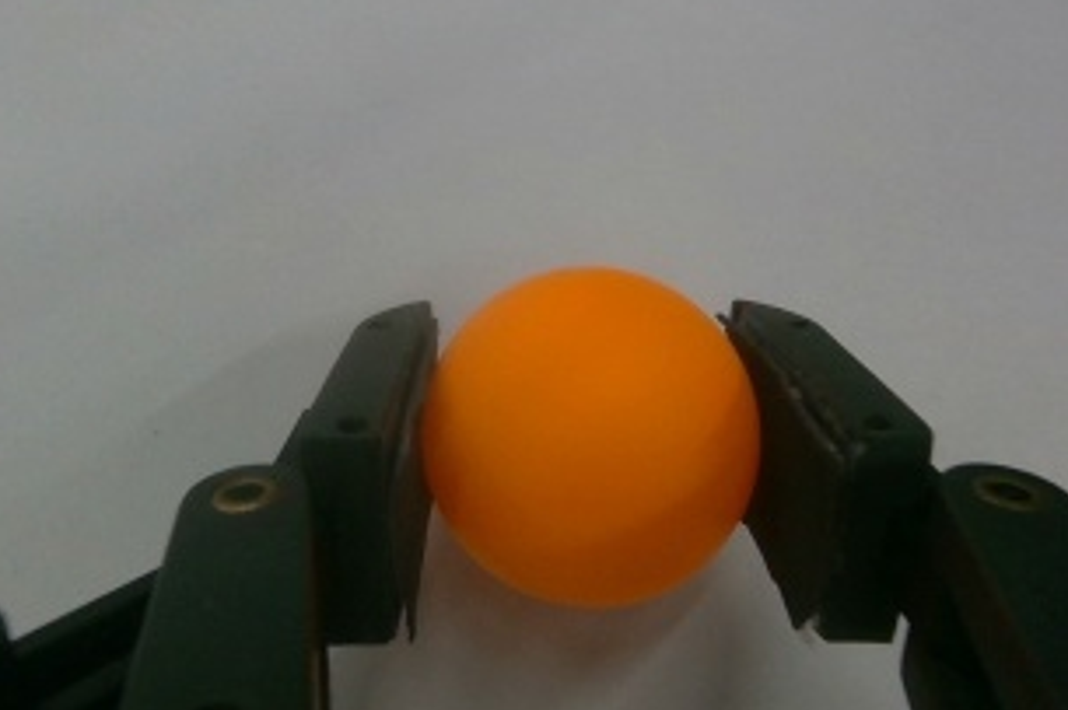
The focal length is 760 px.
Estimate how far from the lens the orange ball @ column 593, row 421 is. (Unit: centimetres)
6.6 cm

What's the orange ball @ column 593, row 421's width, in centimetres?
3.3 cm

